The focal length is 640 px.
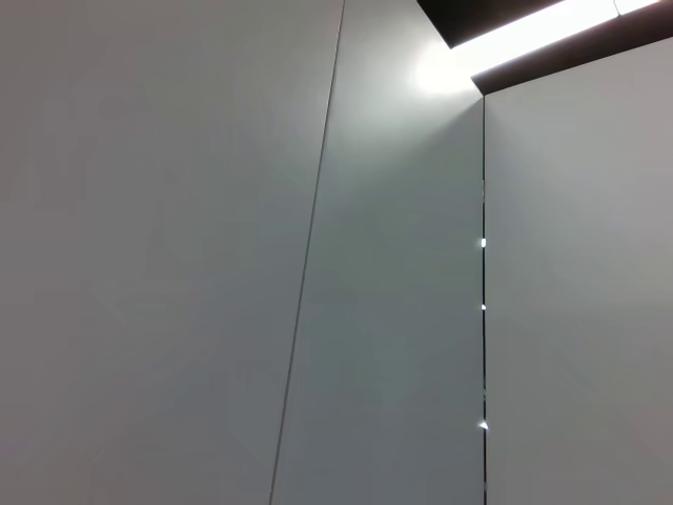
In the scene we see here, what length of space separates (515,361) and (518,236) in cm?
18.8

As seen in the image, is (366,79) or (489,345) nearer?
(366,79)

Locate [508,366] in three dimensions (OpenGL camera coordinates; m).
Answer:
(0.255, -0.159, -0.918)

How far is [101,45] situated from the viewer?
1.354 feet

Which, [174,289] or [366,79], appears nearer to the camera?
[174,289]

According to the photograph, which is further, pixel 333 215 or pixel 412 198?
pixel 412 198

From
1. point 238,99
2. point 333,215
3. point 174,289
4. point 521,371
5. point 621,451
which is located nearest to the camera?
point 174,289

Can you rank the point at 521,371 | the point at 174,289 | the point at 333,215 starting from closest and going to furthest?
the point at 174,289 → the point at 333,215 → the point at 521,371

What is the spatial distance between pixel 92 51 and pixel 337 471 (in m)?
0.407

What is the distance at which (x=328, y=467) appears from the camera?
0.580 meters

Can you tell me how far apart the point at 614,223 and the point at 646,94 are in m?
0.186

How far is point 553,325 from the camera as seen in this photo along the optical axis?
2.912 feet

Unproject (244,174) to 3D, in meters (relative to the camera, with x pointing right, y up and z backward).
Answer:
(-0.069, 0.066, -0.519)

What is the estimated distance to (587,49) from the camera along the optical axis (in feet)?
7.354

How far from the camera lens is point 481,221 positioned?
997 millimetres

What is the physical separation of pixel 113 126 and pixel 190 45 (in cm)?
10.6

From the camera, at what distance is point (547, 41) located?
83.46 inches

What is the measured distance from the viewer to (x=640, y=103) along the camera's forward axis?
2.907 feet

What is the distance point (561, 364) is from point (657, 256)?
0.608ft

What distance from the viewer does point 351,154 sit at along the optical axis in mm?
673

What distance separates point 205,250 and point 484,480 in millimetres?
609

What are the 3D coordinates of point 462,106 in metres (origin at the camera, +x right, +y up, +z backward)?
(0.201, 0.225, -0.975)

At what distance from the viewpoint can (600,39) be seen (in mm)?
2201
